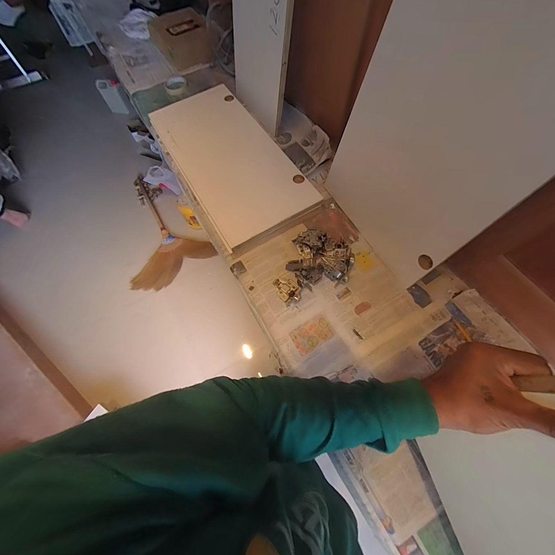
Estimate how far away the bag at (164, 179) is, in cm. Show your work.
Opposite edges: (144, 176), (181, 192)
Real span ≈ 26.0 cm
Apparent span = √((181 - 144)² + (192 - 176)²) = 40 px
Focal length ≈ 260 px
Distance from the camera = focal length × real span / apparent span = 260 × 26.0 / 40 = 169.0 cm
